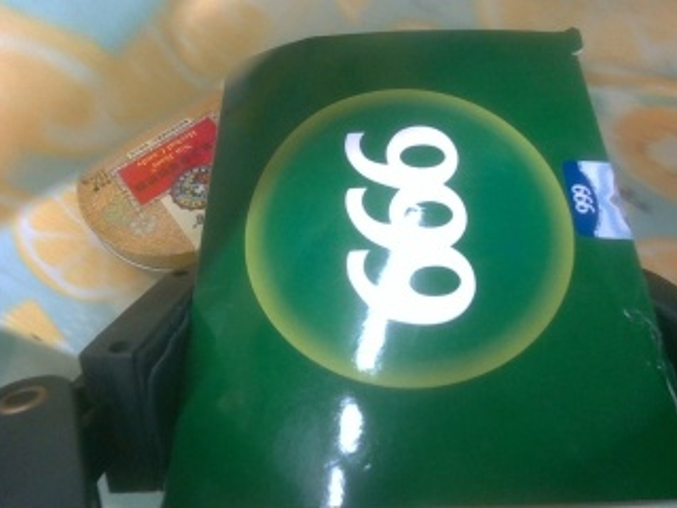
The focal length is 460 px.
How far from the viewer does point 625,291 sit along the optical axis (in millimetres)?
63

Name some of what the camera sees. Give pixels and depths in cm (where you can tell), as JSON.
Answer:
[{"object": "green box", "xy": [419, 307], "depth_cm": 6.1}, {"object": "round brown-rimmed tin", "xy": [149, 208]}]

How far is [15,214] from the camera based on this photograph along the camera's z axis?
0.179m

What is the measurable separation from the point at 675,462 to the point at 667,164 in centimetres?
15.0

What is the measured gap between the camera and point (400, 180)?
68mm

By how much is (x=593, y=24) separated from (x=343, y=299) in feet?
0.682

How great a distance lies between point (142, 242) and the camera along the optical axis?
0.155m

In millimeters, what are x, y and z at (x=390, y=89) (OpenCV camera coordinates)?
(9, -27, 74)

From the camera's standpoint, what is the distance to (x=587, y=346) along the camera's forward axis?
0.059 meters

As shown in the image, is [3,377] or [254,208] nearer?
[254,208]

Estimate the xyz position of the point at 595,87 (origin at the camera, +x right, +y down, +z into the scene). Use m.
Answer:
(0.108, -0.070, 0.187)

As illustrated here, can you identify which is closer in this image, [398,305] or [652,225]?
[398,305]

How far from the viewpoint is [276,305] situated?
6.4 cm

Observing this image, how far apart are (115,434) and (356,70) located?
0.066 metres

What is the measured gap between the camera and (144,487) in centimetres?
6.3

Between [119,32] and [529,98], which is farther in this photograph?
[119,32]

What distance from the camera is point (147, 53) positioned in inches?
8.26
